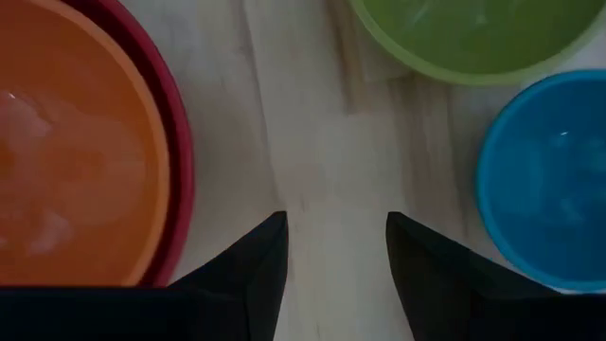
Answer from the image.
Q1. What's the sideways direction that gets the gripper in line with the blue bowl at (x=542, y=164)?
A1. right

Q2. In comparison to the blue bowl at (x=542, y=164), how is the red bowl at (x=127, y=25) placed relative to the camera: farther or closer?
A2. closer

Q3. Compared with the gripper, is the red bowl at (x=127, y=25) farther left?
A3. yes

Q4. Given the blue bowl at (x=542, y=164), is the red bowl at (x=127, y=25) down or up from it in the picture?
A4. up

